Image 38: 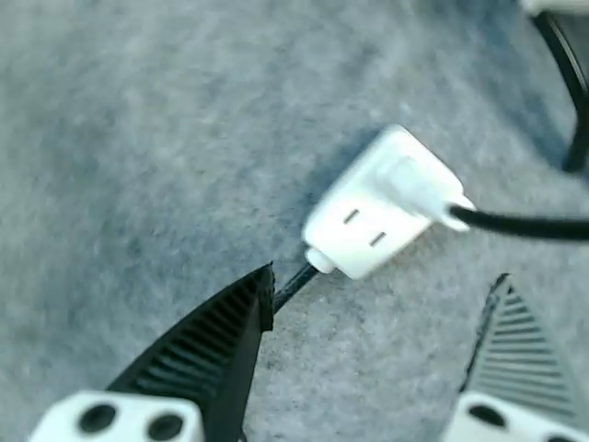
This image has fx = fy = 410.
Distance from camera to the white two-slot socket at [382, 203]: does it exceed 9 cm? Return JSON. {"estimate": true}
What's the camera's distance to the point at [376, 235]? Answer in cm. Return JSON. {"estimate_cm": 16.8}
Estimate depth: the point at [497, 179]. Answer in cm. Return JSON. {"estimate_cm": 15.3}
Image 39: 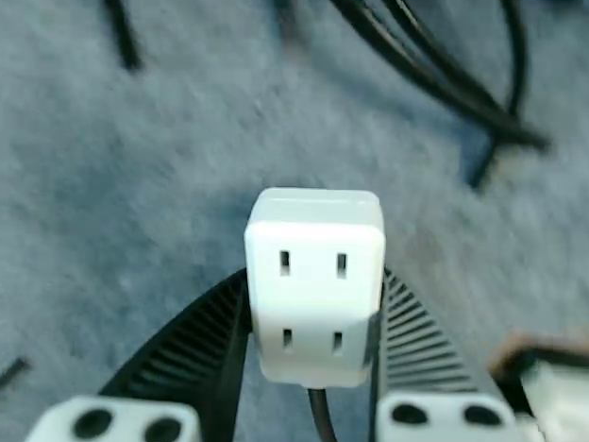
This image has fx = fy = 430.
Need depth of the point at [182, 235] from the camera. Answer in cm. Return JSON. {"estimate_cm": 15.7}
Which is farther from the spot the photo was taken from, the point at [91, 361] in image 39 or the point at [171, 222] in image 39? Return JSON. {"estimate": "point at [91, 361] in image 39"}
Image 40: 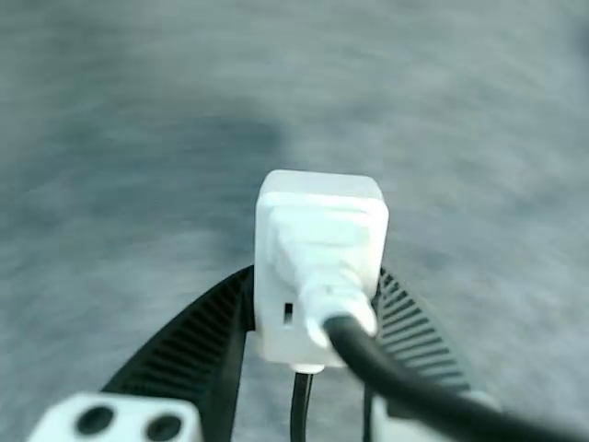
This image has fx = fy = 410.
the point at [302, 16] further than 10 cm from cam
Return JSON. {"estimate": true}
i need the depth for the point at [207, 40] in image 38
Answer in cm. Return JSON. {"estimate_cm": 15.9}
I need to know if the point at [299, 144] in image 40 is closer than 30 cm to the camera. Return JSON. {"estimate": true}
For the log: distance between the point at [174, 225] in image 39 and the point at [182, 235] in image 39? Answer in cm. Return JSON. {"estimate_cm": 0.5}
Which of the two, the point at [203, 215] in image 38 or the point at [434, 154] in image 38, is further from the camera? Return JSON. {"estimate": "point at [203, 215] in image 38"}
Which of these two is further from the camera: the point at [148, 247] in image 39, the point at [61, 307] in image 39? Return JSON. {"estimate": "point at [61, 307] in image 39"}
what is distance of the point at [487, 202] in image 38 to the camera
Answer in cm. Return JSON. {"estimate_cm": 15.8}
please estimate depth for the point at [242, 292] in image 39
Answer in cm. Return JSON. {"estimate_cm": 11.7}
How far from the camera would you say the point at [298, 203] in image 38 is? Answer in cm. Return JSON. {"estimate_cm": 17.8}
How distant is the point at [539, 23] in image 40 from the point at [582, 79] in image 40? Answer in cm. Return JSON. {"estimate_cm": 2.3}
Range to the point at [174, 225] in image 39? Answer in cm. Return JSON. {"estimate_cm": 15.6}
